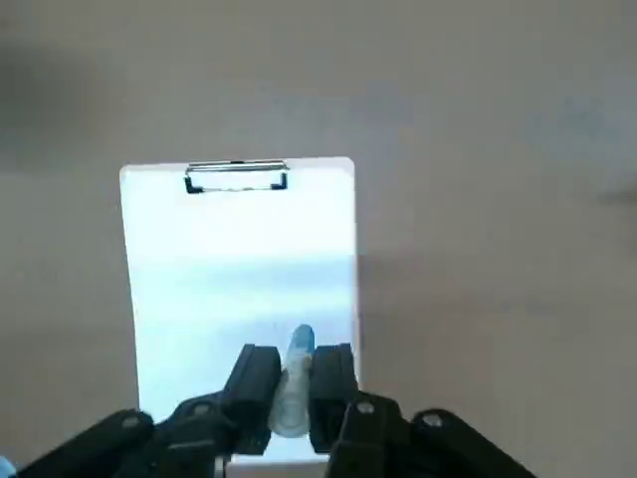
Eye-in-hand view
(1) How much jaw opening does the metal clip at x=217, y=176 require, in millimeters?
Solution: 28 mm.
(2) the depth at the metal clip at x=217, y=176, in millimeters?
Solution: 364 mm.
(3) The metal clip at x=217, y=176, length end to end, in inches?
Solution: 3.8 in.
